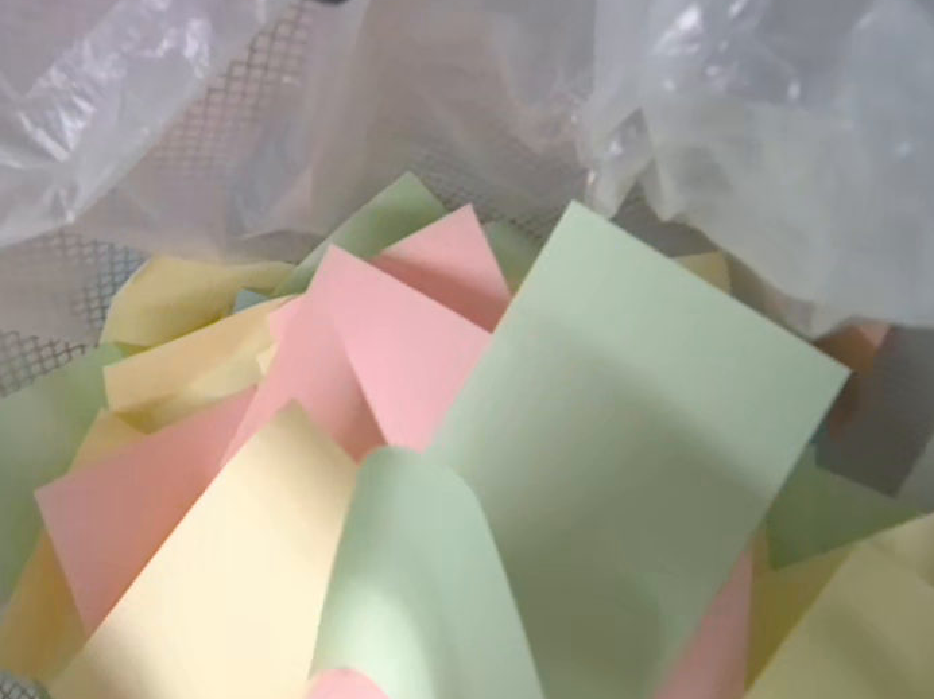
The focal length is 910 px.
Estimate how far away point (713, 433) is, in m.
0.146
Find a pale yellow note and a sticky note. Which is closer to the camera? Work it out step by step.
Pale yellow note: at (181, 379), depth ≈ 19.6 cm
Sticky note: at (639, 412), depth ≈ 15.0 cm
Compare the depths: 15.0 < 19.6
Closer: sticky note
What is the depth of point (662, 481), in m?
0.148
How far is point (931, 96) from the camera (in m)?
0.085
